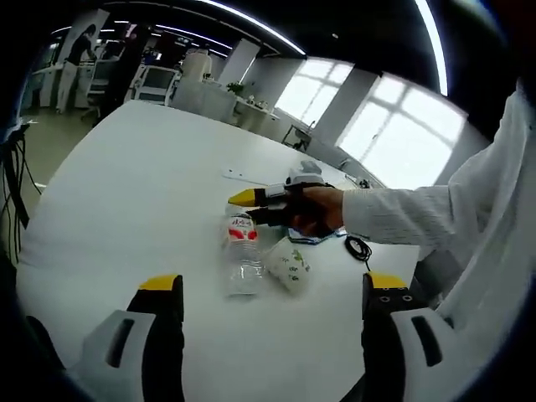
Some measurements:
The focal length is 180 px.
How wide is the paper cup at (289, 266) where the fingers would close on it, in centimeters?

approximately 5.6 cm

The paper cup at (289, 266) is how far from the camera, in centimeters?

approximately 25.8 cm

